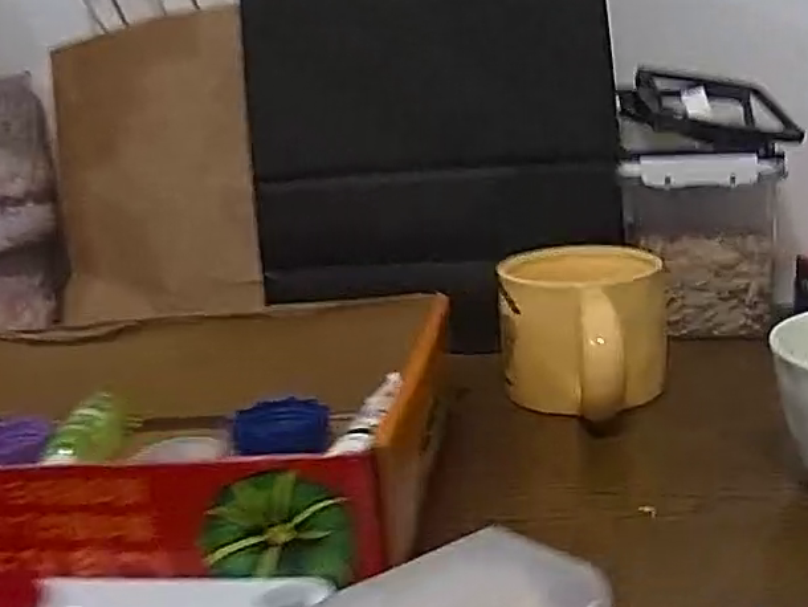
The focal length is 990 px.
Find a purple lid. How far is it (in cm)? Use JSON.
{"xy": [12, 440], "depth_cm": 52.9}
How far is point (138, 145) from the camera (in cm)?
74.7
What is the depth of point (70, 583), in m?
0.357
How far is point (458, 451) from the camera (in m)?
0.512
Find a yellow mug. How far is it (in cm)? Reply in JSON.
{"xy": [579, 309], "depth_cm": 51.8}
